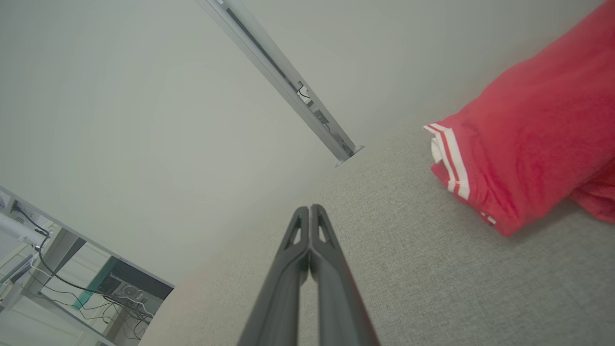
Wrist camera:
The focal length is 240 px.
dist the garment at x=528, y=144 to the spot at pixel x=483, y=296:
11.2 centimetres
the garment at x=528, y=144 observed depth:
16.2 centimetres
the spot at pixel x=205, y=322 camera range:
39.0 centimetres
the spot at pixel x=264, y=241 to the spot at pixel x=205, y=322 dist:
16.1 centimetres
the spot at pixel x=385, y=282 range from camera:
21.9 centimetres
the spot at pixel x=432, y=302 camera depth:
18.3 centimetres
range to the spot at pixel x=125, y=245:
96.7 centimetres
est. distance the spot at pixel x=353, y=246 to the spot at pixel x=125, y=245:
107.6 centimetres
